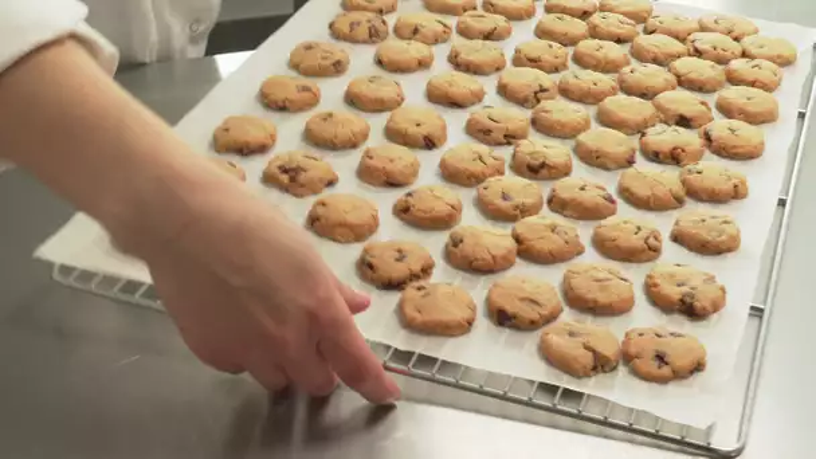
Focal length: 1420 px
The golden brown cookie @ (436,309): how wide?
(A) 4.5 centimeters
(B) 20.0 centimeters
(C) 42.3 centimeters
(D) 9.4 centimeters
A

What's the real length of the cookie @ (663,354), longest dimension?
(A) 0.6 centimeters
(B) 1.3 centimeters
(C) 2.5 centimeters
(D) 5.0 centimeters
D

